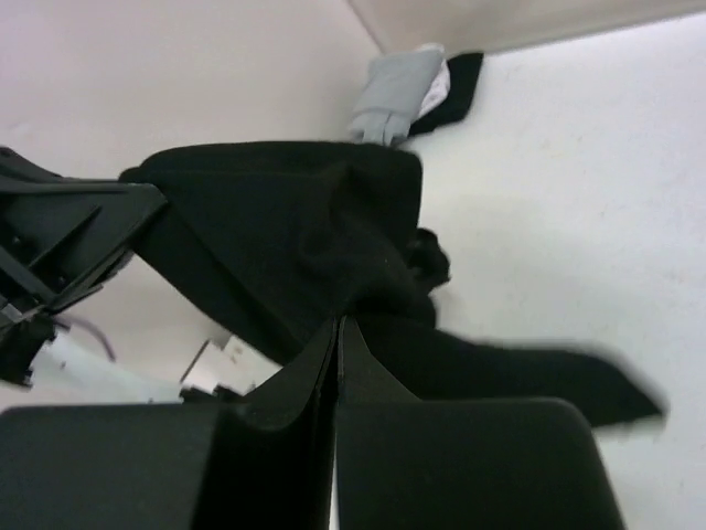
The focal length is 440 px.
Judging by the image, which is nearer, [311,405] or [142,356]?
[311,405]

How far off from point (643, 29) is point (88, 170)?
821 mm

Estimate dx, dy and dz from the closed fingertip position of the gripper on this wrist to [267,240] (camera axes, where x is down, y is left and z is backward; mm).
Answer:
(-33, 37, -61)

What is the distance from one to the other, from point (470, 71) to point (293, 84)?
1.130ft

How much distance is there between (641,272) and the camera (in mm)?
419

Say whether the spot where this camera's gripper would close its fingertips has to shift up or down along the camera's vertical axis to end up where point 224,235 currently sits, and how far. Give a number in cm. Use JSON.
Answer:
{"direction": "up", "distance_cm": 3.6}

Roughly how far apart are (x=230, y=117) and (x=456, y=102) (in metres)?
0.403

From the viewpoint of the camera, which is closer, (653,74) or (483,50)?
(653,74)

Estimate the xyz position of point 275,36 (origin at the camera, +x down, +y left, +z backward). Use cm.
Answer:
(-43.8, 15.1, -81.5)

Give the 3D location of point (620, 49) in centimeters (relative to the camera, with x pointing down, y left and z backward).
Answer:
(-29.9, -36.1, -58.3)

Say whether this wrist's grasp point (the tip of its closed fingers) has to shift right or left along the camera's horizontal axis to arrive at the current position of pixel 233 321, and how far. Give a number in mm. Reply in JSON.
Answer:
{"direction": "left", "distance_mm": 58}

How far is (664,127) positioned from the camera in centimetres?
48.3

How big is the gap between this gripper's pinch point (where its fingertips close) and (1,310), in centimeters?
18.8

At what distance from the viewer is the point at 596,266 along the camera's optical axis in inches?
17.67

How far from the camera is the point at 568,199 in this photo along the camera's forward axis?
1.679ft

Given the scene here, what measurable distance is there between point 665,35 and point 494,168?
260 mm

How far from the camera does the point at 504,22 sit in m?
0.747

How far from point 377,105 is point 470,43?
0.751 feet

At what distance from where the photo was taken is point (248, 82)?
2.623ft

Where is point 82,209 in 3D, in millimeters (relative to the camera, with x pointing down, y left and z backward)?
(-31, 143, -225)

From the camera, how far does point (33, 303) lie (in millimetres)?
225

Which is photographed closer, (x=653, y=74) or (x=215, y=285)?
(x=215, y=285)

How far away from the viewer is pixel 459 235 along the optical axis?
23.13 inches

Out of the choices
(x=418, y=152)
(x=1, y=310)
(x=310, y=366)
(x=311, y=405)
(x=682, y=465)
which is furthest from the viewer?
(x=418, y=152)

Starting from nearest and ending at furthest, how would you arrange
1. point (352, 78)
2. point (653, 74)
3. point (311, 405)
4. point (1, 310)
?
point (311, 405)
point (1, 310)
point (653, 74)
point (352, 78)

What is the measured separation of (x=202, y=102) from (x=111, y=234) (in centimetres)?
60.8

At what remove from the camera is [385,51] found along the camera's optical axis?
38.66 inches
